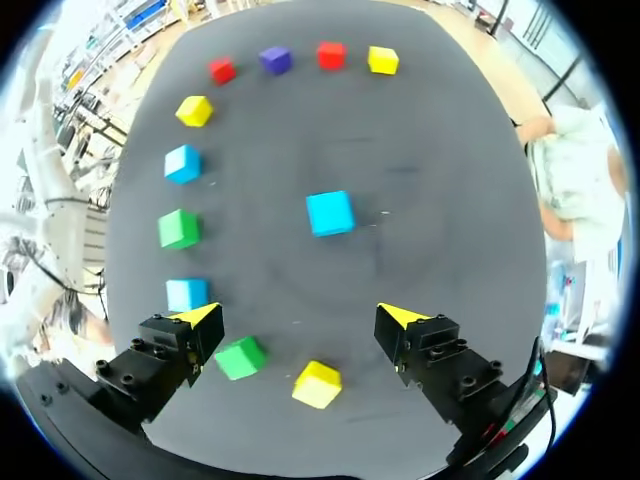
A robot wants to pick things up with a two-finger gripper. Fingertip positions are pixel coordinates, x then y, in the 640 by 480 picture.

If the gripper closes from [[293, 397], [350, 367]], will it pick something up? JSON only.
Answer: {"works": true}

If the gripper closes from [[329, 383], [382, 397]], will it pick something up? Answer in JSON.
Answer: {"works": false, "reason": "finger_hits_object"}

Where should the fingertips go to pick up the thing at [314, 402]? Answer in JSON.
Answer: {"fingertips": [[291, 368], [342, 389]]}

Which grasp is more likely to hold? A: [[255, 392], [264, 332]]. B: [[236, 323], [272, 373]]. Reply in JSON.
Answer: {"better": "B", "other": "slips"}

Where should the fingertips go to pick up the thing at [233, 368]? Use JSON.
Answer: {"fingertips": [[218, 341], [274, 364]]}

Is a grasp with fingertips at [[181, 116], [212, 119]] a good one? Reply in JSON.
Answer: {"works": true}

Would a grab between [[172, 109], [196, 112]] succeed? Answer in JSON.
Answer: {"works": false, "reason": "finger_hits_object"}

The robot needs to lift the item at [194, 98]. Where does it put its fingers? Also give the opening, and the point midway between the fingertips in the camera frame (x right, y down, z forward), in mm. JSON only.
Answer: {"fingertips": [[183, 136], [211, 96]], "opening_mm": 71, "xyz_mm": [-145, -156, 221]}

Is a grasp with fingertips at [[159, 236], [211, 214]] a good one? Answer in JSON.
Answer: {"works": true}

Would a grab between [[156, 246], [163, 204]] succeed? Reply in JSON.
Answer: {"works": false, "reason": "misses"}

